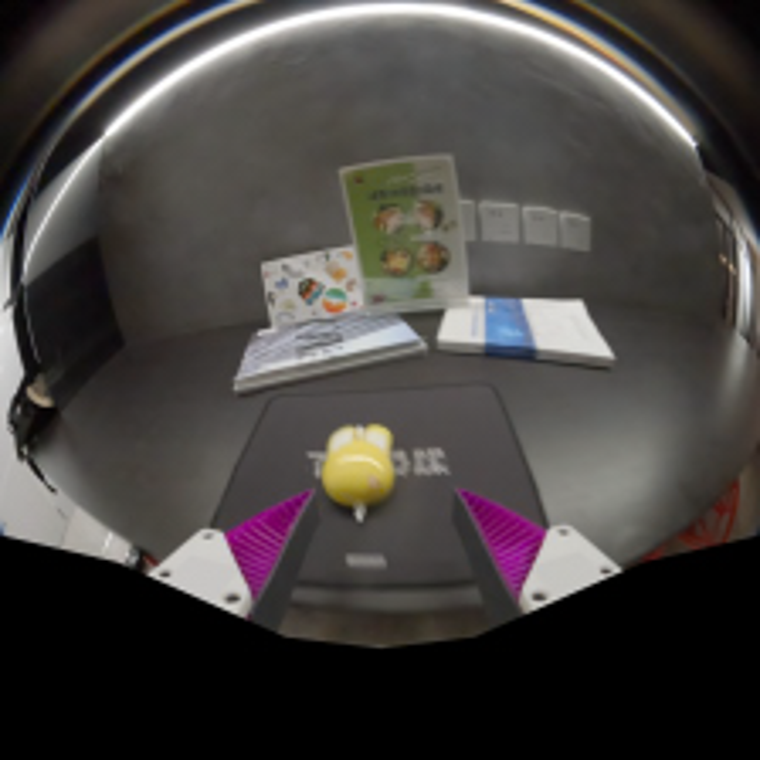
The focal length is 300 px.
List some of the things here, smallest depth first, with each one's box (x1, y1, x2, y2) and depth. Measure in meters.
yellow computer mouse: [322, 424, 394, 522], 0.226 m
black mouse pad: [214, 387, 546, 587], 0.296 m
white and blue book: [438, 299, 614, 366], 0.447 m
gray magazine: [234, 312, 428, 394], 0.492 m
green booklet: [339, 156, 468, 312], 0.506 m
white wall socket: [560, 214, 590, 251], 0.525 m
white wall socket: [522, 207, 560, 248], 0.534 m
white wall socket: [478, 200, 519, 244], 0.546 m
white patterned card: [261, 244, 363, 329], 0.619 m

